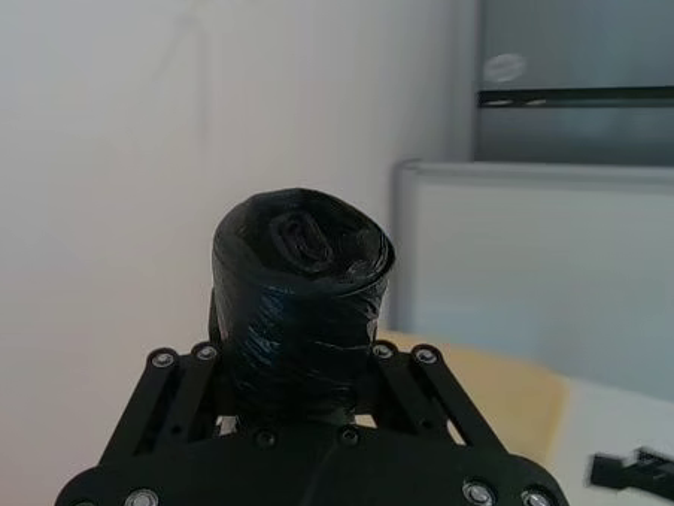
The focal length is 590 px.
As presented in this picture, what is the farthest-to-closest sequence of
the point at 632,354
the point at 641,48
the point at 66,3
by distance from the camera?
1. the point at 641,48
2. the point at 632,354
3. the point at 66,3

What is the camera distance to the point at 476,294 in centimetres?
92.3

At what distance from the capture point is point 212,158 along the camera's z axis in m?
0.504

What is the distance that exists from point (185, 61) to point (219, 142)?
0.260 ft

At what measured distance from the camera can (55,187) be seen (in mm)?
365

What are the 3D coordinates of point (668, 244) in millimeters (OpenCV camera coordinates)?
(437, -12, 816)

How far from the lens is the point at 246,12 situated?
0.514 m

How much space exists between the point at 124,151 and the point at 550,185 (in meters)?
0.629

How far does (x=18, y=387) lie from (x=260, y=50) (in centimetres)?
35.5

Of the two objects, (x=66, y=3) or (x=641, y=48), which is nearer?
(x=66, y=3)

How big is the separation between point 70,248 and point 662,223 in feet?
2.446

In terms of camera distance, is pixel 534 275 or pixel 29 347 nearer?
pixel 29 347

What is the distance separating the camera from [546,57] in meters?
1.126

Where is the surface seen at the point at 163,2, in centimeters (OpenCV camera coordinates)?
(-12.9, -18.6, 42.3)

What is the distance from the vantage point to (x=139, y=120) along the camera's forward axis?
0.420 meters

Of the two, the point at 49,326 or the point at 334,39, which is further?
the point at 334,39

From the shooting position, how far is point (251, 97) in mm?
541

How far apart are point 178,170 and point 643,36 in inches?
37.37

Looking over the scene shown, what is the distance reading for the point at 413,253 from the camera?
3.092ft

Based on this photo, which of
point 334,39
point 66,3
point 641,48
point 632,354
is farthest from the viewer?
point 641,48

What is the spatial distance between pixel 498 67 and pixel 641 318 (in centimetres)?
55.9

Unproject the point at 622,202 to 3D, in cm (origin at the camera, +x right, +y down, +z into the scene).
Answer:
(38.2, -6.9, 82.5)

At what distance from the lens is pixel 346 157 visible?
74.9cm
